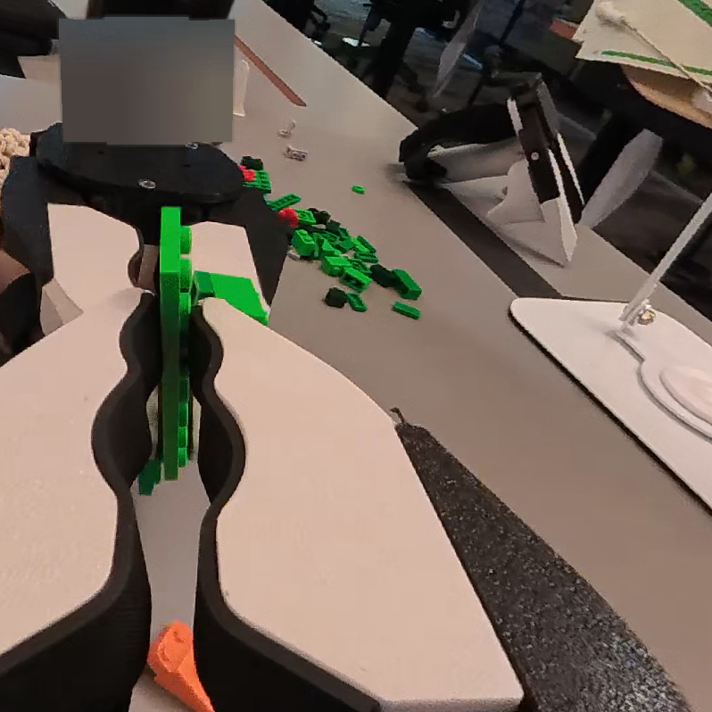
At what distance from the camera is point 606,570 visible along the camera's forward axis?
0.351m

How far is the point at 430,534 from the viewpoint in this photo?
0.083 m

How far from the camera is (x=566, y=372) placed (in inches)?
19.31

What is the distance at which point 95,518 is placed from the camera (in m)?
0.075
